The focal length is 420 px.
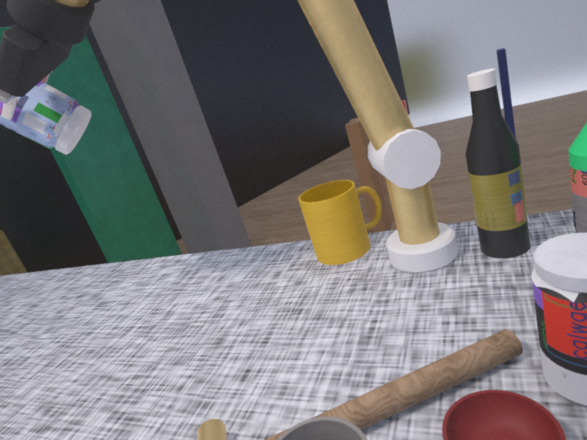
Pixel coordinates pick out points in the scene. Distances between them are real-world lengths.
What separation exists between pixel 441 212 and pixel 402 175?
2.16 metres

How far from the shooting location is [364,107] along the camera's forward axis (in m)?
0.50

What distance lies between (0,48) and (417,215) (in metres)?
0.49

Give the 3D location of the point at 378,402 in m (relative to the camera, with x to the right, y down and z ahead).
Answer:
(0.073, 0.156, 0.354)

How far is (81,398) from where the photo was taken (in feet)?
1.73

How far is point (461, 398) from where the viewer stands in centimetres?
33.2

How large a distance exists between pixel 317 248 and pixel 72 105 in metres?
0.39

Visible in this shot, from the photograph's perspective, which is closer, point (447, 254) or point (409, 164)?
point (409, 164)

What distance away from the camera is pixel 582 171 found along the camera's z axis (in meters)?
0.46

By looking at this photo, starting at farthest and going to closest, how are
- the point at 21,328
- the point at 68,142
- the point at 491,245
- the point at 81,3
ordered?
the point at 21,328 > the point at 491,245 > the point at 68,142 > the point at 81,3

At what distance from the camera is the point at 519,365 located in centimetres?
37.4

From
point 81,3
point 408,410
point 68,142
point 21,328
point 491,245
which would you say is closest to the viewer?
point 408,410

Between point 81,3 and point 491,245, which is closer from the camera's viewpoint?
point 81,3

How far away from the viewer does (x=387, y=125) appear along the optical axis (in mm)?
504

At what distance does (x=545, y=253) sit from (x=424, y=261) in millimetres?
239

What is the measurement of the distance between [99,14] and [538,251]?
2.06 m

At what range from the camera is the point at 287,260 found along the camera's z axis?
2.367 feet

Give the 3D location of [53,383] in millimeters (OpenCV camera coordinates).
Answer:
(-336, 229, 581)

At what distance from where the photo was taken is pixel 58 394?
55.3 cm

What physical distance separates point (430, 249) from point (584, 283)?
0.873 ft

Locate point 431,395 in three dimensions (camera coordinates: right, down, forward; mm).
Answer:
(121, 153, 362)

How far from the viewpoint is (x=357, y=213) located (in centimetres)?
64.1
